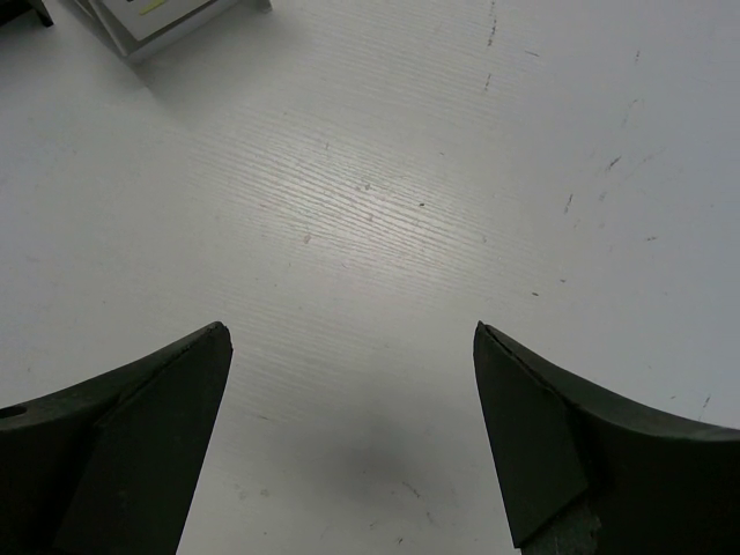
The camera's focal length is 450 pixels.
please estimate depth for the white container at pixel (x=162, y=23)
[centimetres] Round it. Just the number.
30
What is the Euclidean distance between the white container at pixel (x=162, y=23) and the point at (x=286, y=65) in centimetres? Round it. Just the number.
8
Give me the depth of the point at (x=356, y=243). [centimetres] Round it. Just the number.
32
